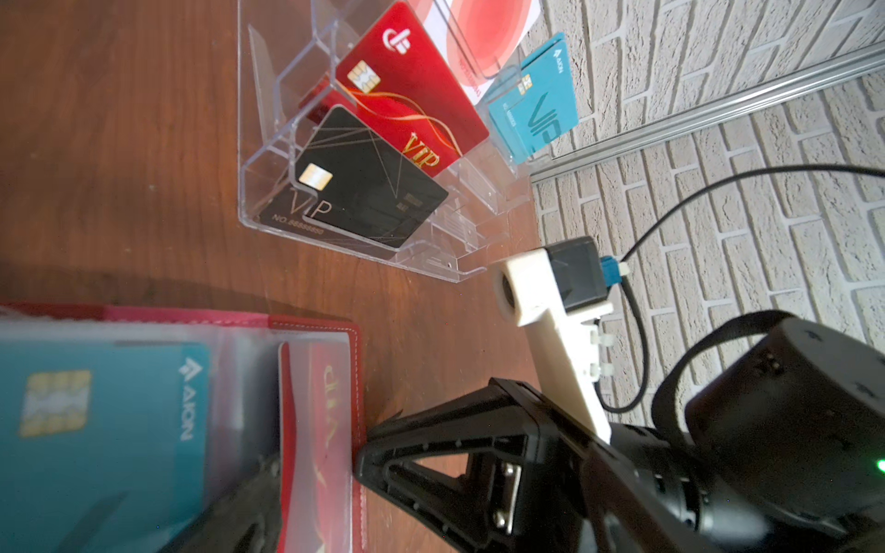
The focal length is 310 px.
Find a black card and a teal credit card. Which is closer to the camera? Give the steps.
Black card: at (379, 197), depth ≈ 14.6 cm
Teal credit card: at (533, 108), depth ≈ 21.5 cm
Compare the depths: 14.6 < 21.5
Answer: black card
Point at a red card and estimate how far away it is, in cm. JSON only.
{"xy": [398, 79], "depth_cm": 12.1}
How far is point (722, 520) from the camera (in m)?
0.140
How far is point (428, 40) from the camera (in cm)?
11.3
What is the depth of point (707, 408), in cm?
14.5
